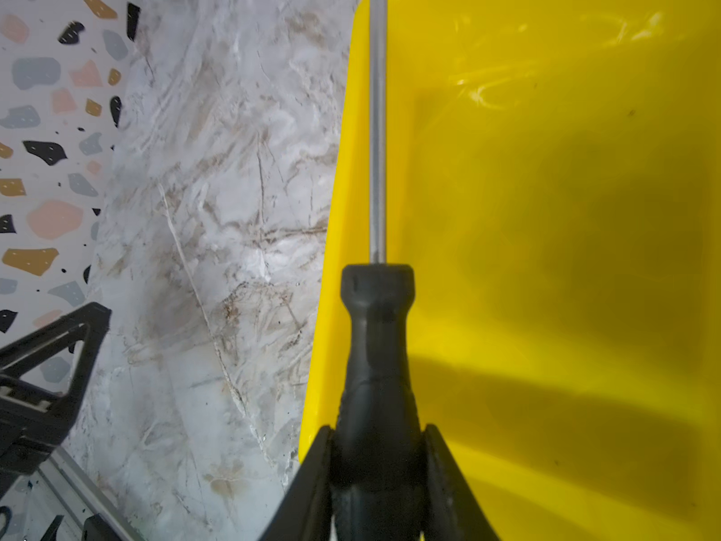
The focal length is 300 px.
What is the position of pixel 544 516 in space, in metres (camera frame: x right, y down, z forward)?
(0.095, 0.118, 0.152)

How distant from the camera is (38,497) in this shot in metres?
0.483

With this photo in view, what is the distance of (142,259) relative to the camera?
402mm

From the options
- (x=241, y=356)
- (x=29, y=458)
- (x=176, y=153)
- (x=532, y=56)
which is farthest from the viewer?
(x=176, y=153)

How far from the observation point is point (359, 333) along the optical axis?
7.9cm

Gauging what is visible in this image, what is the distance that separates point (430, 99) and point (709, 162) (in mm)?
147

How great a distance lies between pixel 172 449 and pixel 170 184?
281mm

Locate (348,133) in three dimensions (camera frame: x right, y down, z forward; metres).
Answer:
(-0.006, -0.065, 0.153)

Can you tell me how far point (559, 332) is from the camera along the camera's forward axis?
0.512ft

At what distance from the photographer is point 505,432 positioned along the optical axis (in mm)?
165

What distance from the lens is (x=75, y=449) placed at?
0.442m

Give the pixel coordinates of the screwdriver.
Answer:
[376, 350]

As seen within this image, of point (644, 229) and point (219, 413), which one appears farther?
point (219, 413)

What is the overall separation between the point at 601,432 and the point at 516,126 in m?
0.161

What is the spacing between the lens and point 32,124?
45.9 cm

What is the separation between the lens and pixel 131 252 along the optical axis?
16.45 inches

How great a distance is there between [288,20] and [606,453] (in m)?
0.402

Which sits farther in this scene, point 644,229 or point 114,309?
point 114,309
